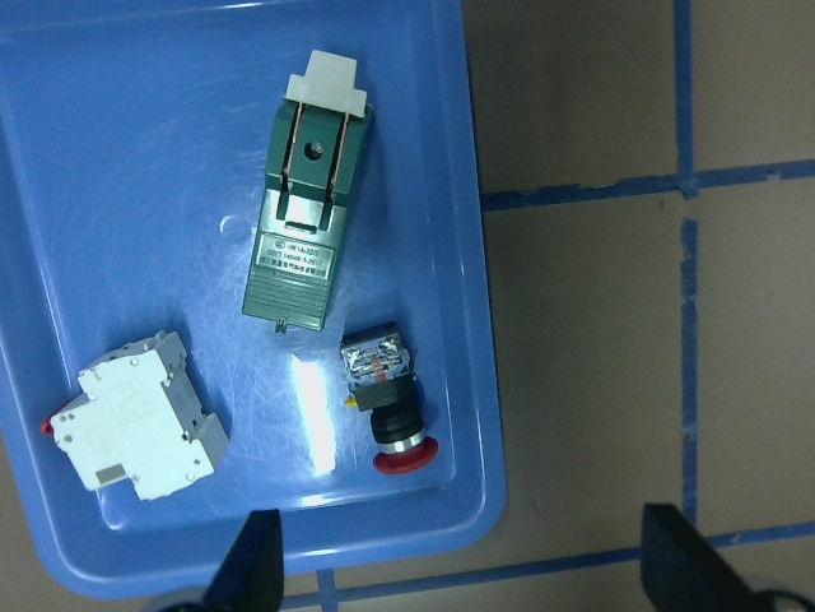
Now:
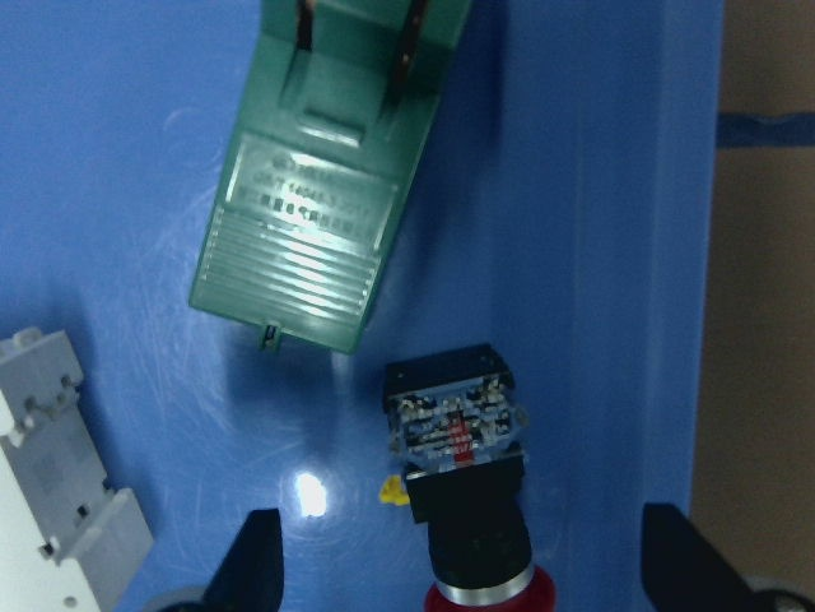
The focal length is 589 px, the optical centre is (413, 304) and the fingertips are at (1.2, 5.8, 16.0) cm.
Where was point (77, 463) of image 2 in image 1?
[189, 398]
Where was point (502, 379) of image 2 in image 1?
[395, 337]
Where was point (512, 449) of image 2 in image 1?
[403, 371]
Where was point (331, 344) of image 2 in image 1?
[310, 327]
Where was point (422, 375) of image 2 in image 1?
[357, 338]
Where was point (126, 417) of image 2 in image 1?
[210, 374]
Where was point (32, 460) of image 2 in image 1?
[173, 394]
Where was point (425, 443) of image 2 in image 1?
[361, 371]
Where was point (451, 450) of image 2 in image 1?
[373, 374]
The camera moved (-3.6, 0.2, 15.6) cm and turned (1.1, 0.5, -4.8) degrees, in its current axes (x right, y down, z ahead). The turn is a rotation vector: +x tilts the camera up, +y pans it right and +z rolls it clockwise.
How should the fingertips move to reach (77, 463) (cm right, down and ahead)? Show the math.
Match in image 1: (189, 398)
Lens distortion: small
Corrected for the turn = (189, 398) rotated by (-1.1, -0.5, 4.8) degrees = (175, 391)
Shift in x = 175 − 77 = 98 px
Pixels from centre = 175 − 413 = -238 px
Depth = (focal length × move right − pixels from centre × move ahead) ÷ shift = (589 × (-3.6) − (-238) × 15.6) ÷ 98 = (-2120.4 − (-3712.8)) ÷ 98 = 1592.4 ÷ 98 = 16.2 cm
Right of the camera = (x − centre x) × depth ÷ focal length = (77 − 413) × 16.2 ÷ 589 = -9.2 cm
Down from the camera = (y − centre y) × depth ÷ focal length = (463 − 304) × 16.2 ÷ 589 = 4.4 cm
From the fingertips = (right, down, depth) − fingertips = (-9.2, 4.4, 16.2) − (1.2, 5.8, 16.0) = (-10.4, -1.4, 0.2) cm
Between the fingers? no
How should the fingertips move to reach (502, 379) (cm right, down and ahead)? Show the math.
Match in image 1: (395, 337)
Lens distortion: small
Corrected for the turn = (395, 337) rotated by (-1.1, -0.5, 4.8) degrees = (387, 347)
Shift in x = 387 − 502 = -115 px
Pixels from centre = 387 − 413 = -26 px
Depth = (focal length × move right − pixels from centre × move ahead) ÷ shift = (589 × (-3.6) − (-26) × 15.6) ÷ (-115) = (-2120.4 − (-405.6)) ÷ (-115) = -1714.8 ÷ (-115) = 14.9 cm
Right of the camera = (x − centre x) × depth ÷ focal length = (502 − 413) × 14.9 ÷ 589 = 2.3 cm
Down from the camera = (y − centre y) × depth ÷ focal length = (379 − 304) × 14.9 ÷ 589 = 1.9 cm
From the fingertips = (right, down, depth) − fingertips = (2.3, 1.9, 14.9) − (1.2, 5.8, 16.0) = (1.1, -3.9, -1.1) cm
Between the fingers? no
